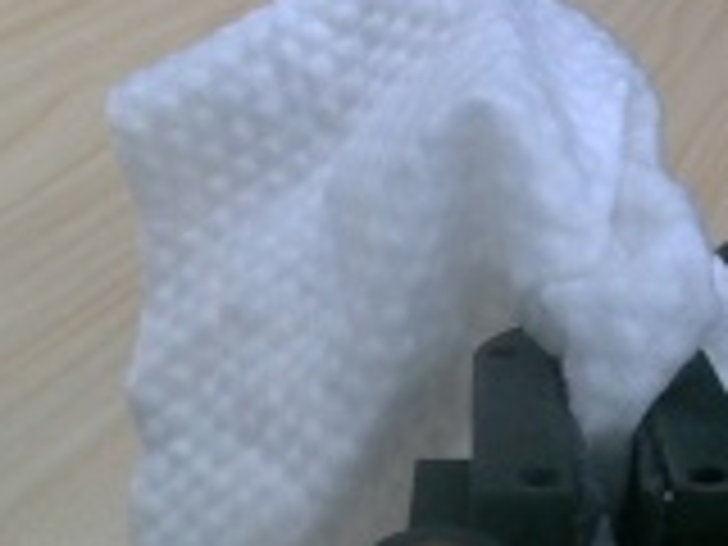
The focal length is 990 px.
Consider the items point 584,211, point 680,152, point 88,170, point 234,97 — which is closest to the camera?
point 584,211

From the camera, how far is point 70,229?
0.262 metres

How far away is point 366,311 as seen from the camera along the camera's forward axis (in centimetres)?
10.4

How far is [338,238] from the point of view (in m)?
0.105

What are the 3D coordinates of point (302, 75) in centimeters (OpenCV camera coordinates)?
(-0.6, -2.2, 11.2)

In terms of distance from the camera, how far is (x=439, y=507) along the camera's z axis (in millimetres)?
81

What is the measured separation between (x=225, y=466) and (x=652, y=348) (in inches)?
2.16

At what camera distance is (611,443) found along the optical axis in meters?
0.087

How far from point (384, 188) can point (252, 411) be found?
0.033 meters

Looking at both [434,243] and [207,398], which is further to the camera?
[207,398]

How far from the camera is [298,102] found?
111 mm

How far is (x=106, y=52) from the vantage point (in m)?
0.310

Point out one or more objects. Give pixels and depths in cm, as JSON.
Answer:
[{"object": "white textured wipe", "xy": [366, 298], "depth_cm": 10.4}]

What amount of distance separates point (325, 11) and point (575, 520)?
0.069 meters

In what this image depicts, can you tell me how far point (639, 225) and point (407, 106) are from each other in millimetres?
27

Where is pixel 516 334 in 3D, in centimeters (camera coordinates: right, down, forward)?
(1.5, 0.6, 9.4)

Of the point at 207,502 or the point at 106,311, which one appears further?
the point at 106,311

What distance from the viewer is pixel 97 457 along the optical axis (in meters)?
0.220
